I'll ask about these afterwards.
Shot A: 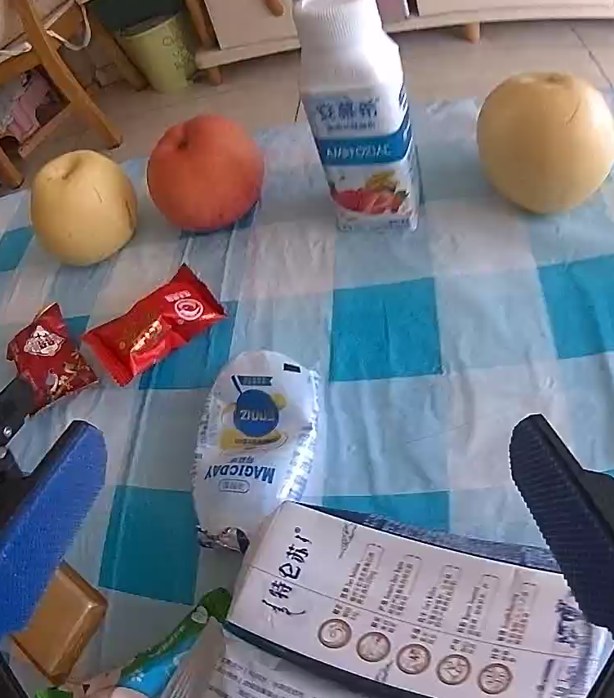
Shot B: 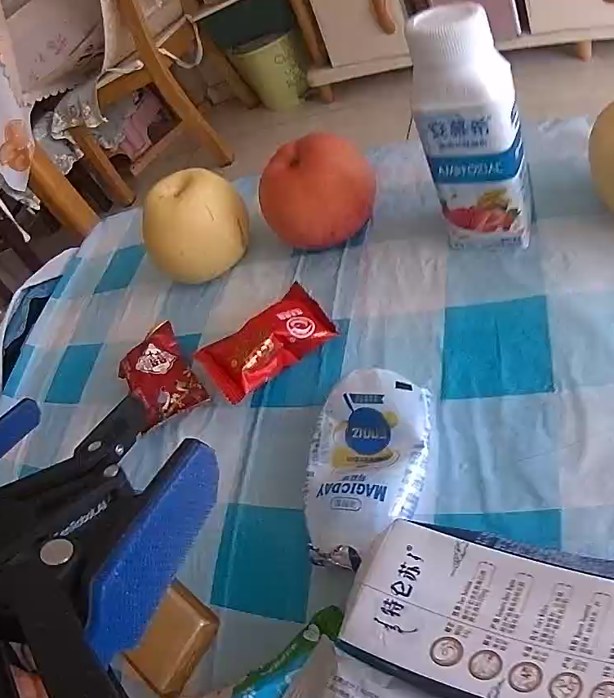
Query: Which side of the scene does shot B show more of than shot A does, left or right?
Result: left
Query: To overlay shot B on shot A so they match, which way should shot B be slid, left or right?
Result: left
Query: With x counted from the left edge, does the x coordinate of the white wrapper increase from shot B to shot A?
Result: no
